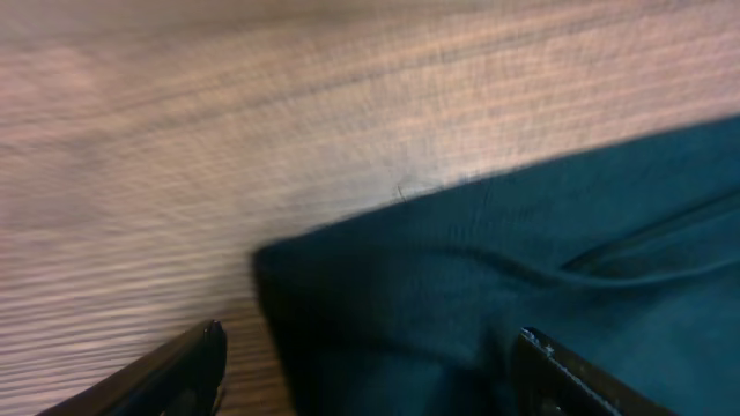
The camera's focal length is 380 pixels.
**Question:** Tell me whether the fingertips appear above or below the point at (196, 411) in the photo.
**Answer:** above

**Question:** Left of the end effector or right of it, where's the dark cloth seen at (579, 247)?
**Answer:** right

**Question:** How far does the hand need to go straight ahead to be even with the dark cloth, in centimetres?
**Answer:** 4.4

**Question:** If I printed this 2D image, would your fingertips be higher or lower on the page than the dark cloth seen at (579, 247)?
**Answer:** lower

